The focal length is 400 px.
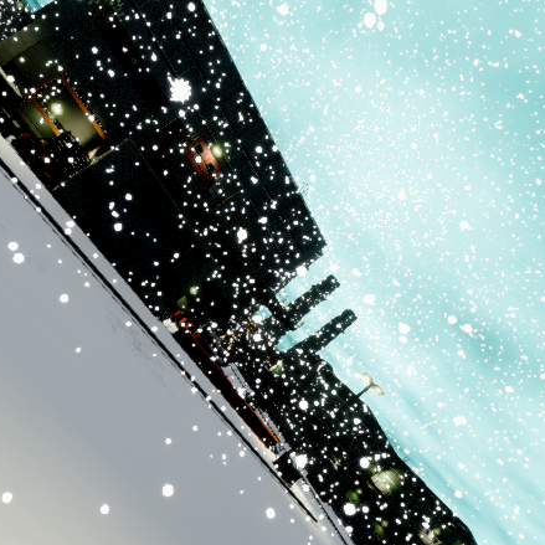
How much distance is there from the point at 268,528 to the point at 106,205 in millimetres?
16939

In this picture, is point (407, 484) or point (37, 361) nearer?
point (37, 361)

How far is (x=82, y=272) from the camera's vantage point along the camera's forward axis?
15.3m

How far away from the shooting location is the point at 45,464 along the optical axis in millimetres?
5352

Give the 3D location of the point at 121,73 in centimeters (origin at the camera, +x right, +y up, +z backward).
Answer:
(-1028, 1335, -2610)

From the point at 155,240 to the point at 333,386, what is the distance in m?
64.5

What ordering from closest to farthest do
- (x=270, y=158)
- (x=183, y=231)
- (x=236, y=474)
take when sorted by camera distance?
(x=236, y=474) → (x=183, y=231) → (x=270, y=158)

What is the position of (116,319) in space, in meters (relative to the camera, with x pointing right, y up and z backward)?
(-6.21, -1.86, -15.15)

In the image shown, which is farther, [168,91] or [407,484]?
[407,484]

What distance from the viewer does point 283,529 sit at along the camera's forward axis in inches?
683

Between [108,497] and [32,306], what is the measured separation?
15.4 ft

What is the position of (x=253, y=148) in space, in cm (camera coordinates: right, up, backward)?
(-163, 982, -3155)

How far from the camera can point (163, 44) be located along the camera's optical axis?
2682 centimetres

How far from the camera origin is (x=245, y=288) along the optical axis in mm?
34922

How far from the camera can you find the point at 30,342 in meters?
7.39

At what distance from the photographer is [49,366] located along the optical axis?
24.4ft

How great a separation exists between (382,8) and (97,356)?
32.4 feet

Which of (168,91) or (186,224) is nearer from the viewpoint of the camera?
(186,224)

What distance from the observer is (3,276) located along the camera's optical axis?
826 centimetres

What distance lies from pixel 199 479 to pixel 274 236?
25.4 meters

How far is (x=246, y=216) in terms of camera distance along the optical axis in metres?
33.0

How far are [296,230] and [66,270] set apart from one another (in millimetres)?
24043

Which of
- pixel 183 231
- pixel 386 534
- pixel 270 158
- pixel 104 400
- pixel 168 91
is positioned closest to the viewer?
pixel 104 400
